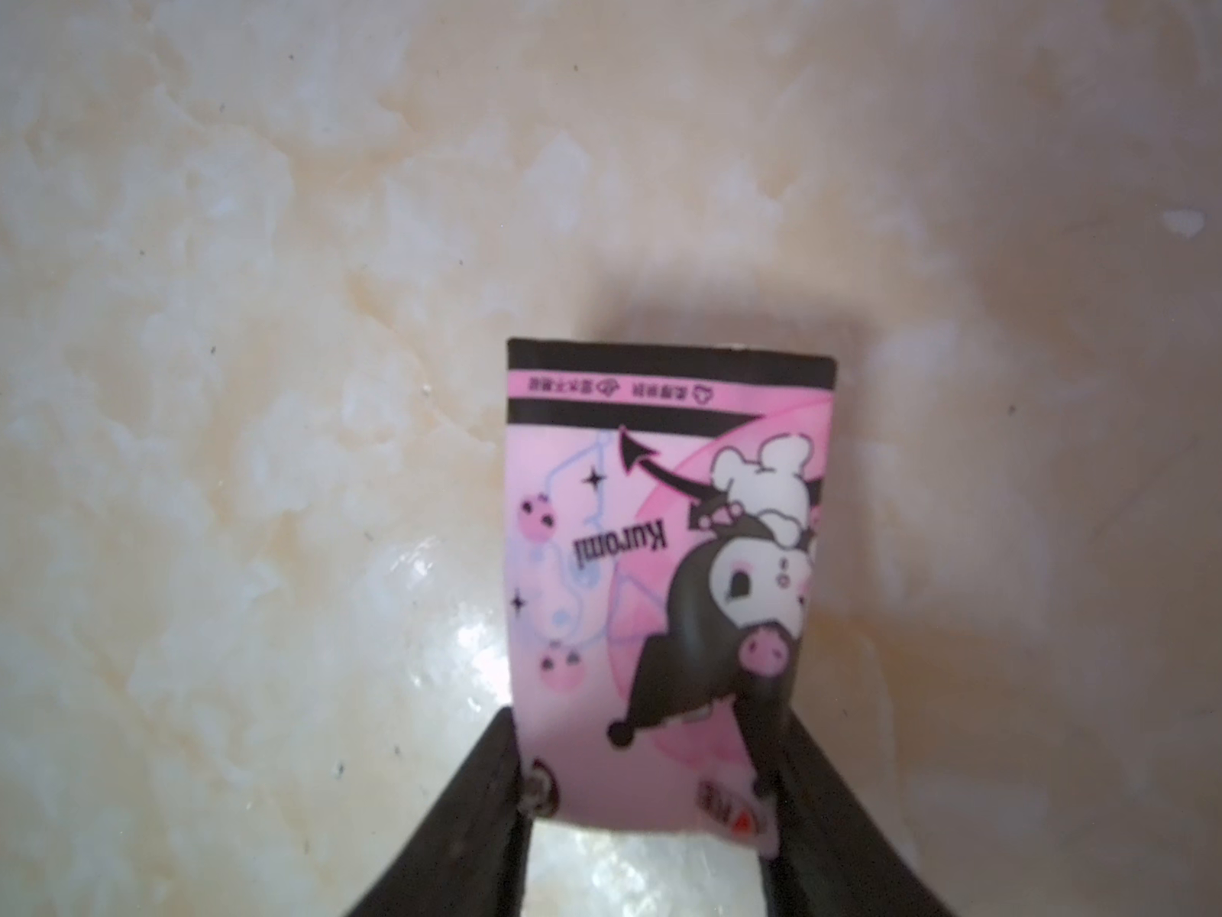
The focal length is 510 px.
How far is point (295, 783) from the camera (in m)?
0.114
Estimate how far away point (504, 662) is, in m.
0.109
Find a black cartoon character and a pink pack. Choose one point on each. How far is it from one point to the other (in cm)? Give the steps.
Black cartoon character: pixel (735, 594), depth ≈ 7.5 cm
Pink pack: pixel (664, 447), depth ≈ 7.7 cm
Difference in the image plane ≈ 2.2 cm
Depth difference = 7.7 - 7.5 = 0.2 cm
Straight-line distance = √(difference in the image plane² + depth difference²) = √(2.2² + 0.2²) = 2.2 cm
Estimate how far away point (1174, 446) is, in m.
0.093
